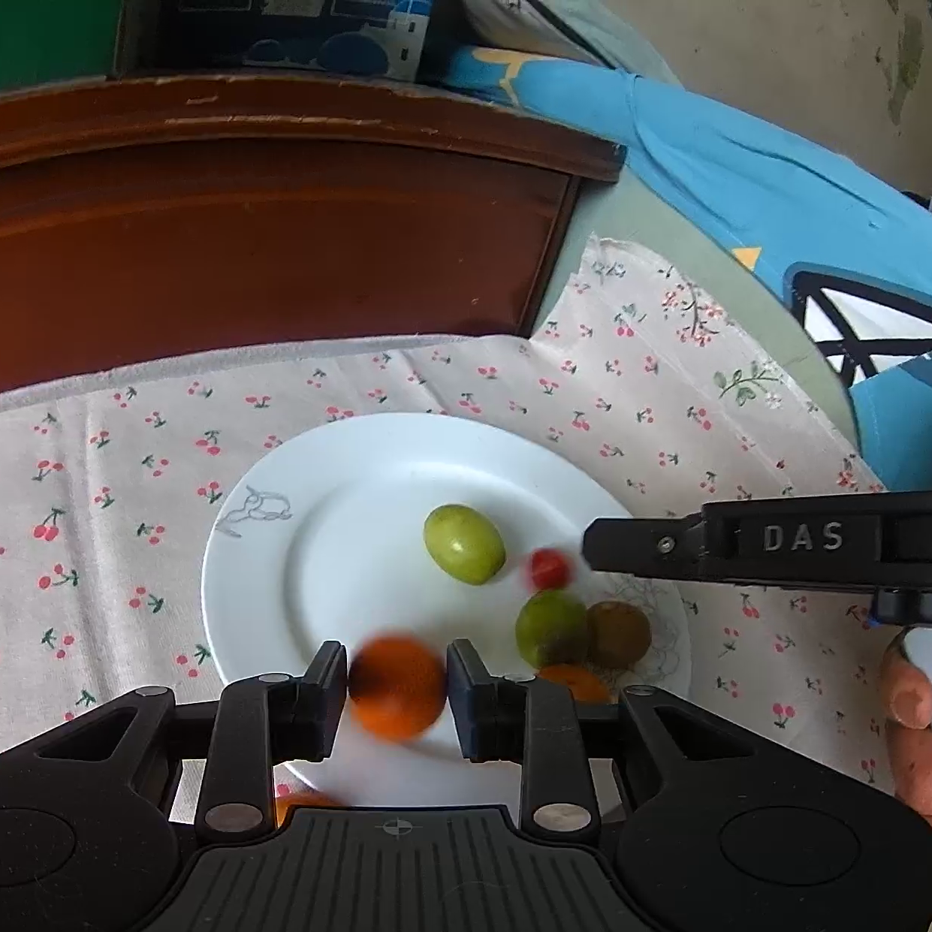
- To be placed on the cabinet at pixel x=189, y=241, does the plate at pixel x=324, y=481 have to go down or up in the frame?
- up
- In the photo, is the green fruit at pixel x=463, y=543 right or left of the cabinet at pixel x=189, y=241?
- right
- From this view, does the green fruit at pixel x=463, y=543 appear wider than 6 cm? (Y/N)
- N
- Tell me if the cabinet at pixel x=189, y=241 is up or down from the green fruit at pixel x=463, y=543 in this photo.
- up
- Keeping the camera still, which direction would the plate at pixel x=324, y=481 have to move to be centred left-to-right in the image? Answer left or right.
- right
